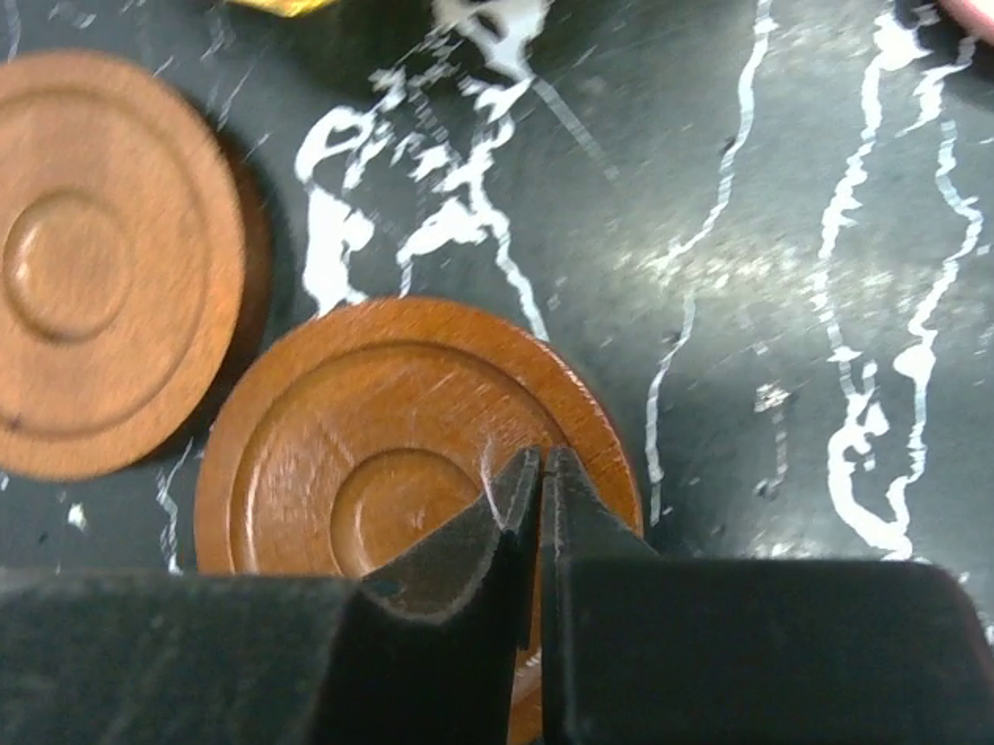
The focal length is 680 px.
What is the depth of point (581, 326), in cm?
16.1
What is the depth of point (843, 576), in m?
0.039
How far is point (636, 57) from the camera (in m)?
0.158
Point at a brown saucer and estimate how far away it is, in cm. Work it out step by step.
Position in the image: (395, 400)
Edge pixels: (203, 464), (595, 402)
Size in pixels = √((595 − 203)² + (464 − 402)²) = 397 px
Real size ≈ 9.8 cm
Distance from the camera = focal length × real size ÷ size in pixels = 680 × 9.8 ÷ 397 = 16.8 cm
